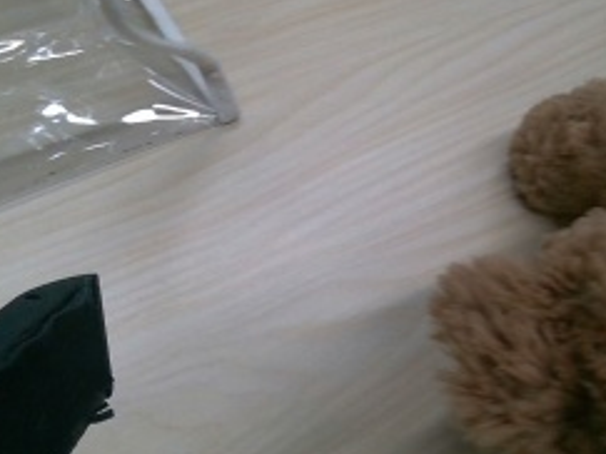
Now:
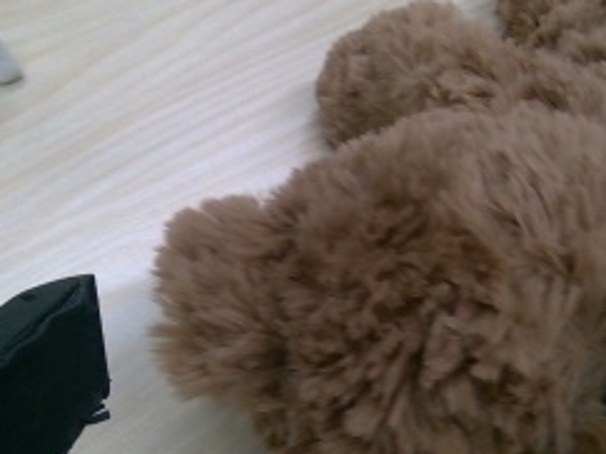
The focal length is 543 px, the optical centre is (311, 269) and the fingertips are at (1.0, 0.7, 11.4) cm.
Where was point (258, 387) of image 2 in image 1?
[550, 440]
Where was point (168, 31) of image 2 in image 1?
[365, 81]
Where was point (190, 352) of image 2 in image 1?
[490, 401]
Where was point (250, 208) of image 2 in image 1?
[523, 270]
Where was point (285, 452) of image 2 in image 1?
out of view
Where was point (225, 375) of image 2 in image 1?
[526, 426]
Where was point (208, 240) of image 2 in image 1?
[499, 299]
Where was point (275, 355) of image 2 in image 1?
[566, 411]
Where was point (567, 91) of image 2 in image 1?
out of view
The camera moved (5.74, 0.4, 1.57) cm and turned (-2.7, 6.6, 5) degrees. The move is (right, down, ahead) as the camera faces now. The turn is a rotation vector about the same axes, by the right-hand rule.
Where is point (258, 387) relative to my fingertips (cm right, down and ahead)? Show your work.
Same point in image 1: (550, 440)
Lens distortion: small
Corrected for the turn = (550, 440) rotated by (2.7, -6.6, -5) degrees = (488, 388)
Parallax in x = 488 - 258 = 230 px
Pixels from centre = 488 - 311 = 177 px
Depth = (focal length · move right - pixels from centre · move ahead) / parallax = (543 · 5.74 - 177 · 1.57) / 230 = (3116.82 - 277.89) / 230 = 2838.93 / 230 = 12.3 cm
Right of the camera = (x - centre x) · depth / focal length = (258 - 311) · 12.3 / 543 = -1.2 cm
Down from the camera = (y - centre y) · depth / focal length = (387 - 269) · 12.3 / 543 = 2.7 cm
From the fingertips = (right, down, depth) - fingertips = (-1.2, 2.7, 12.3) - (1.0, 0.7, 11.4) = (-2.2, 2.0, 0.9) cm
Is that point where the fingertips would close? no
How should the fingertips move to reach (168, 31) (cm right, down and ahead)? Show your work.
Same point in image 1: (365, 81)
Lens distortion: small
Corrected for the turn = (365, 81) rotated by (2.7, -6.6, -5) degrees = (285, 51)
Parallax in x = 285 - 168 = 117 px
Pixels from centre = 285 - 311 = -26 px
Depth = (focal length · move right - pixels from centre · move ahead) / parallax = (543 · 5.74 - (-26) · 1.57) / 117 = (3116.82 - (-40.82)) / 117 = 3157.64 / 117 = 27.0 cm
Right of the camera = (x - centre x) · depth / focal length = (168 - 311) · 27.0 / 543 = -7.1 cm
Down from the camera = (y - centre y) · depth / focal length = (31 - 269) · 27.0 / 543 = -11.8 cm
From the fingertips = (right, down, depth) - fingertips = (-7.1, -11.8, 27.0) - (1.0, 0.7, 11.4) = (-8.1, -12.5, 15.6) cm
Is that point where the fingertips would close? no
